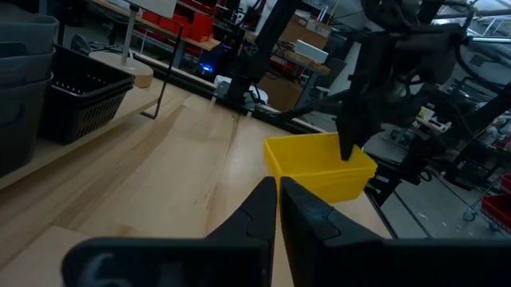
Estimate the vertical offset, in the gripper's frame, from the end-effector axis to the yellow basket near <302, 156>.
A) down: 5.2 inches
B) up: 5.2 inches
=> A
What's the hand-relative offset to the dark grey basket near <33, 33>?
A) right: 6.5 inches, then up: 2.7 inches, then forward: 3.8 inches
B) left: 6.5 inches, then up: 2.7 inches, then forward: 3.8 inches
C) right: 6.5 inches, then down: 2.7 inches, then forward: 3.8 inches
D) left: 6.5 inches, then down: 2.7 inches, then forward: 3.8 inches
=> B
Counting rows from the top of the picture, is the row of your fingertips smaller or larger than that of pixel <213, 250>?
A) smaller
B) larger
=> A
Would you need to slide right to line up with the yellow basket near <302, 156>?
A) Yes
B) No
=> A
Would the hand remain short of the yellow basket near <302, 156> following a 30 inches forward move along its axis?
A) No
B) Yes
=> A
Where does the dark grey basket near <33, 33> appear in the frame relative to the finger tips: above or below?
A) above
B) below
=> A
